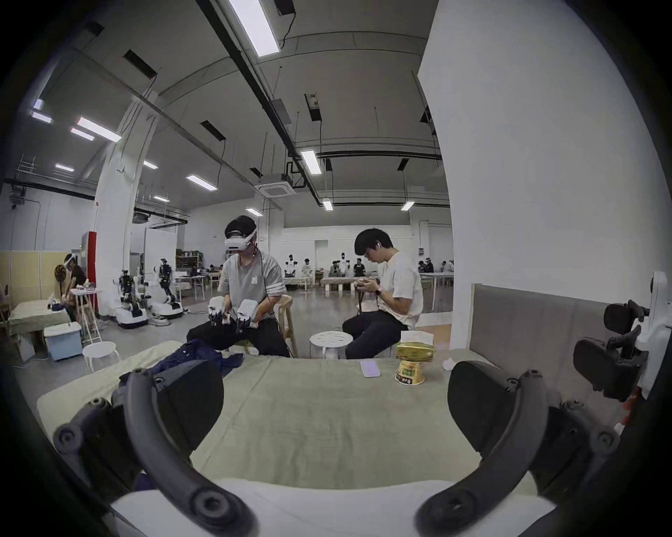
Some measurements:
Estimate depth: the surface at [491, 348]. I need it in m.
0.73
What's the camera depth reading for the surface at [392, 223]? I need it in m.
8.96
Checking: how far is the surface at [349, 158] from my camera right now? I need it in m.
7.25
